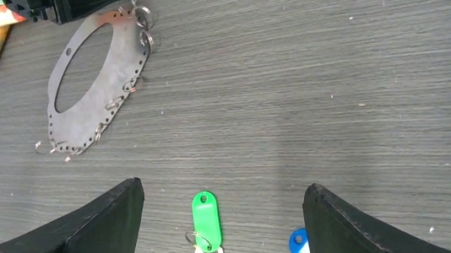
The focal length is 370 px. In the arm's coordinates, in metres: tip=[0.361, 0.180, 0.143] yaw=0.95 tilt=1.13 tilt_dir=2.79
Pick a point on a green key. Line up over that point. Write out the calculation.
Green key: pixel (207, 223)
Spot straight below the gripper: (311, 201)
Gap right in the picture ~ -0.084 m
Gap up in the picture ~ -0.016 m
Picture right, in the arm's axes = (cos(yaw), sin(yaw)) = (cos(0.95), sin(0.95)) = (0.582, 0.813)
Picture up, in the arm's axes = (-sin(yaw), cos(yaw)) = (-0.813, 0.582)
Move = gap right * picture right + gap up * picture up = -0.084 * (0.582, 0.813) + (-0.016) * (-0.813, 0.582) = (-0.036, -0.078) m
Goal = tip + move = (0.361, 0.180) + (-0.036, -0.078) = (0.325, 0.102) m
Distance to move = sqrt((-0.036)**2 + (-0.078)**2) = 0.086 m
Lined up before the move (within 0.02 m)? 0.086 >= 0.02, so no
